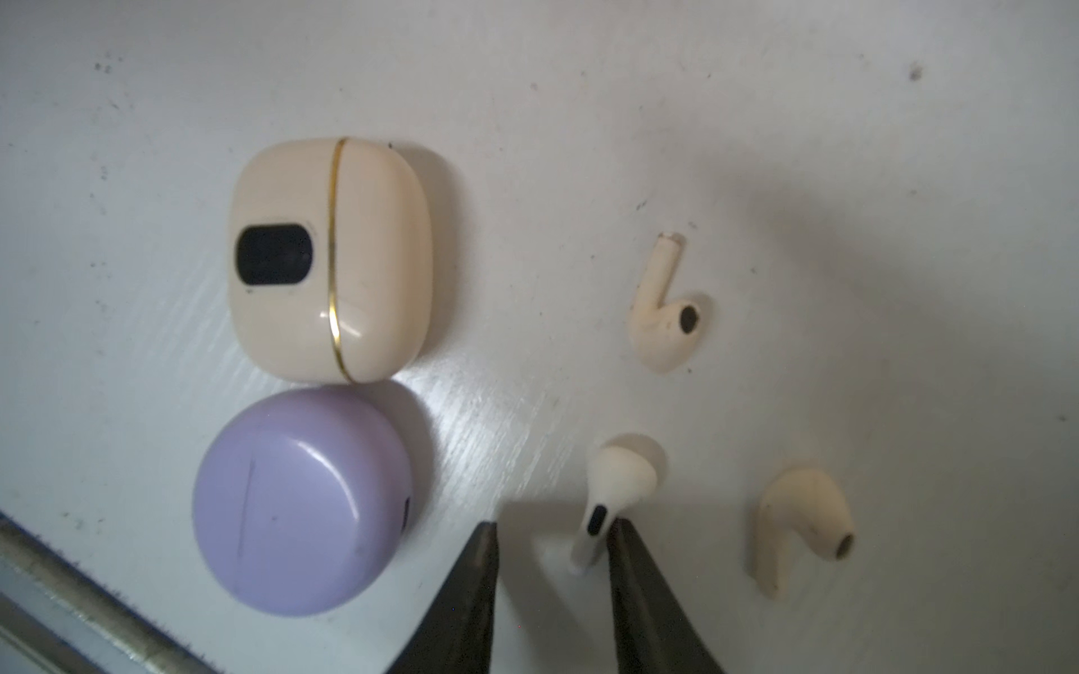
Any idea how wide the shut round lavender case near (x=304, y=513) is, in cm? 4.7
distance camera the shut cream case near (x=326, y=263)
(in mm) 80
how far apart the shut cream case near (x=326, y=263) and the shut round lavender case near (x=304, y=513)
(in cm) 5.2
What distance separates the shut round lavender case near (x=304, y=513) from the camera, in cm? 8.3
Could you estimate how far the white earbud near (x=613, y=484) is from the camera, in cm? 9.4
